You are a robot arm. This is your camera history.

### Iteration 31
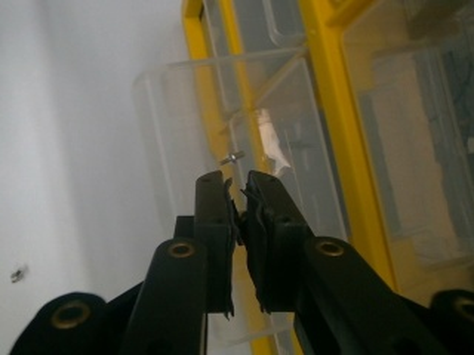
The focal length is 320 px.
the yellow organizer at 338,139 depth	14.0 centimetres

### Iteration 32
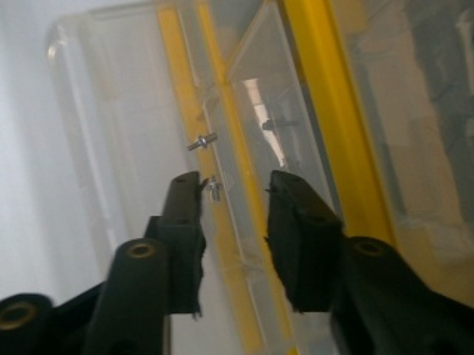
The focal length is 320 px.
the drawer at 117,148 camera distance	28.1 centimetres
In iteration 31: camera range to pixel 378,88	13.6 centimetres
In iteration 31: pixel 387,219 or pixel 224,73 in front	pixel 387,219
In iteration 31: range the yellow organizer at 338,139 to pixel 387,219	3.7 centimetres
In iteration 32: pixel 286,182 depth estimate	9.7 centimetres
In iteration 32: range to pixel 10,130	25.7 centimetres
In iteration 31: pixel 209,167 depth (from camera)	33.5 centimetres
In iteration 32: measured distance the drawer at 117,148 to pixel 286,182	22.3 centimetres
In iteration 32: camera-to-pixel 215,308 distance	29.4 centimetres
